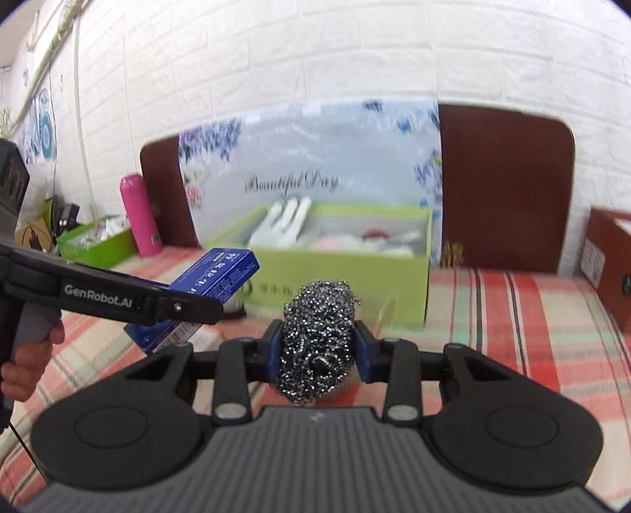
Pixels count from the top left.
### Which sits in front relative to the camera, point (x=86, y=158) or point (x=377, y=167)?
point (x=377, y=167)

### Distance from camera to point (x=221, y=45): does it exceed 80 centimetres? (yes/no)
no

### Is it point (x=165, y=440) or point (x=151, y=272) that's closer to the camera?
point (x=165, y=440)

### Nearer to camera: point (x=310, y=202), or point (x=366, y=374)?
point (x=366, y=374)

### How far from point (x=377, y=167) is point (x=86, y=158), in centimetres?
93.5 centimetres

